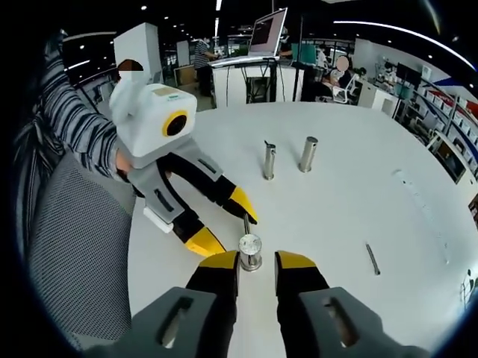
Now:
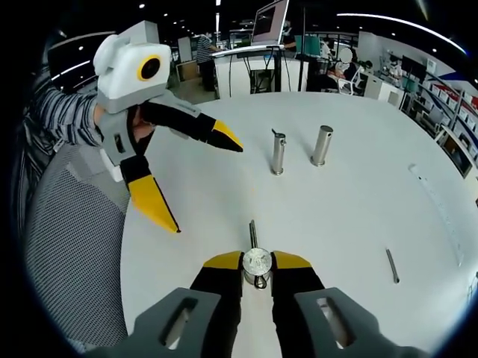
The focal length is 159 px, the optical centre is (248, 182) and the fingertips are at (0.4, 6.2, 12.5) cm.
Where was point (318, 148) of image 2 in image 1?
[304, 157]
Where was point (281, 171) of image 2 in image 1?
[272, 176]
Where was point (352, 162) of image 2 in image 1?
[337, 169]
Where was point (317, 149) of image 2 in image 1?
[303, 157]
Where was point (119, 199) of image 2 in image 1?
[126, 203]
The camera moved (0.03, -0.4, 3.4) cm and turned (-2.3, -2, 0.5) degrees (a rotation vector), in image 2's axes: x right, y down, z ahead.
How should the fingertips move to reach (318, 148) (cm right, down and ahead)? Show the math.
Match in image 1: (304, 157)
Lens distortion: small
Corrected for the turn = (304, 157) rotated by (2.3, 2, -0.5) degrees = (311, 150)
Shift in x = 311 - 318 = -7 px, too small to triangulate
Depth by eye: about 21.6 cm
Right of the camera: about 10.3 cm
Down from the camera: about -5.0 cm
Offset = (right, down, depth) - fingertips = (10.3, -5.0, 21.6) - (0.4, 6.2, 12.5) = (9.9, -11.2, 9.1) cm
Would closing now pinch that exact spot? no
